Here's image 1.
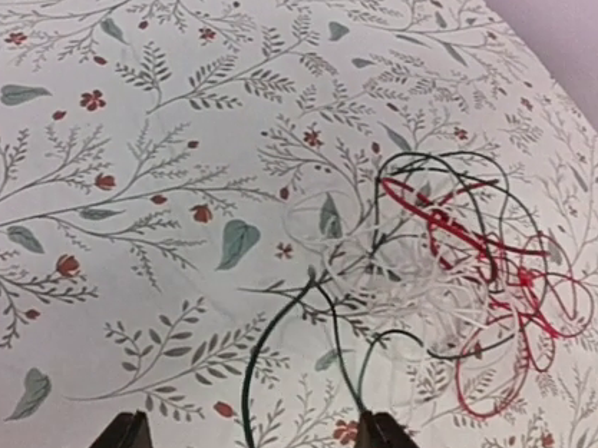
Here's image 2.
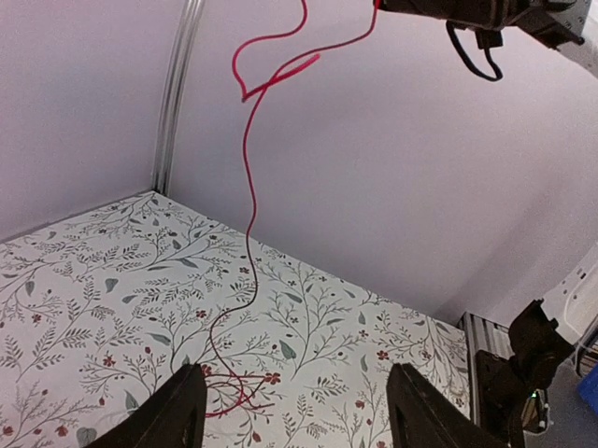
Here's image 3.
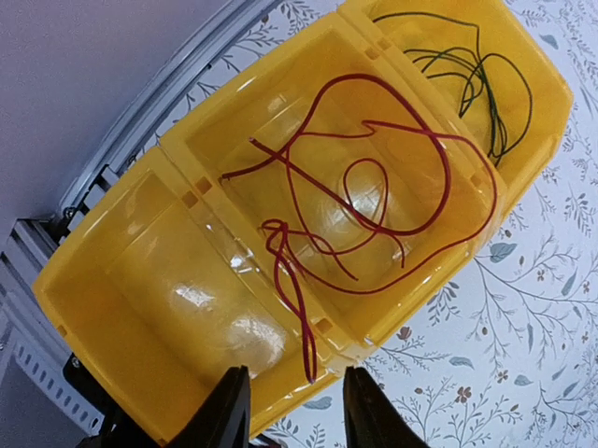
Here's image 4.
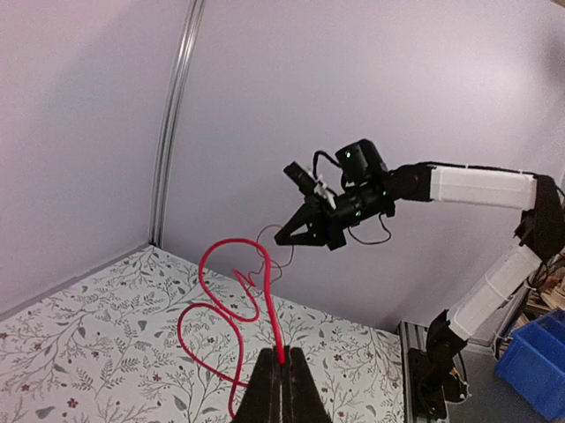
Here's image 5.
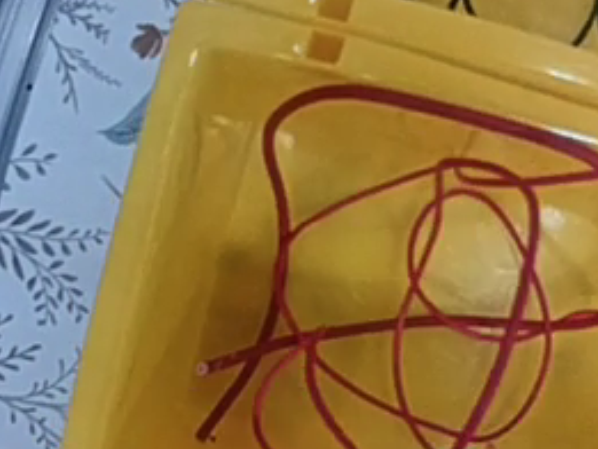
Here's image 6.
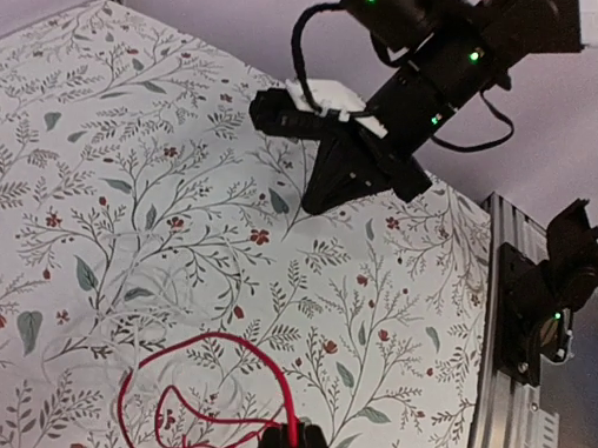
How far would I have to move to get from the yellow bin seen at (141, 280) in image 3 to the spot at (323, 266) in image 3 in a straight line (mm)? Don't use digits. One hundred thirty-eight millimetres
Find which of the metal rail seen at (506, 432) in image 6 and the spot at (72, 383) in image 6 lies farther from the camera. The metal rail seen at (506, 432) in image 6
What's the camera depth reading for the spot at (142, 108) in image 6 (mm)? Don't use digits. Four hundred seven millimetres
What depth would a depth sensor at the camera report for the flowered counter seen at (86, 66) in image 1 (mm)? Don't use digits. Two hundred eighty-two millimetres
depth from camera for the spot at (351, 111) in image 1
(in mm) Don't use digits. Three hundred forty-three millimetres
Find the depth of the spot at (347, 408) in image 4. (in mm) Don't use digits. Four hundred fifteen millimetres
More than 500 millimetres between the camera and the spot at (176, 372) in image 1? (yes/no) No
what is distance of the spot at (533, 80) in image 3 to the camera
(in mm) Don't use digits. One hundred seventy-five millimetres
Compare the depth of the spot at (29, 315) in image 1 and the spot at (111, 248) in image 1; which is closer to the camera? The spot at (29, 315) in image 1
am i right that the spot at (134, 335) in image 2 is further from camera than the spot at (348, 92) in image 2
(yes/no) No
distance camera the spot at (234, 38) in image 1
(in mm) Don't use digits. Three hundred forty-one millimetres
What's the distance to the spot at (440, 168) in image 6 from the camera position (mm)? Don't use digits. Six hundred millimetres
